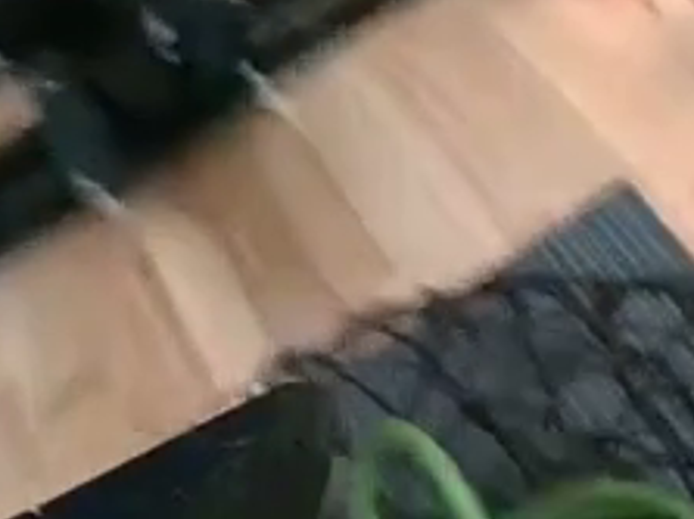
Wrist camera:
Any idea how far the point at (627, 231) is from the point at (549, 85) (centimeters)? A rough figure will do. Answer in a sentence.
The actual distance between the point at (627, 231) and the point at (549, 85) is close to 11 cm.
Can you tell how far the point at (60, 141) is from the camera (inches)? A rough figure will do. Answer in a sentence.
From the viewpoint of this photo, the point at (60, 141) is 24 in away.
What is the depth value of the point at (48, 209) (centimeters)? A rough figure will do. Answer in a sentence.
The distance from the camera to the point at (48, 209) is 62 cm.
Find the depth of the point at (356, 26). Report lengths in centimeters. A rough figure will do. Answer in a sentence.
From the lens, the point at (356, 26) is about 62 cm away.
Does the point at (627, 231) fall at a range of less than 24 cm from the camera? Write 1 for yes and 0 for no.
0
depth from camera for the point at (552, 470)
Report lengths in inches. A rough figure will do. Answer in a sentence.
Along the camera's viewing axis, the point at (552, 470) is 14 in out.
